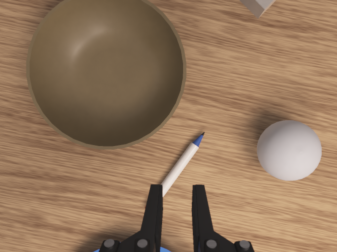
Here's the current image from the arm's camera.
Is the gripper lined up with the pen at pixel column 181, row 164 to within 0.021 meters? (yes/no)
no
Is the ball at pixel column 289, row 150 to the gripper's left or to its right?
Right for the ball at pixel column 289, row 150.
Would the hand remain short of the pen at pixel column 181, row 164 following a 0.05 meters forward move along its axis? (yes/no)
yes
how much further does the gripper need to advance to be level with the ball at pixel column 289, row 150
The ball at pixel column 289, row 150 is 68 millimeters ahead.
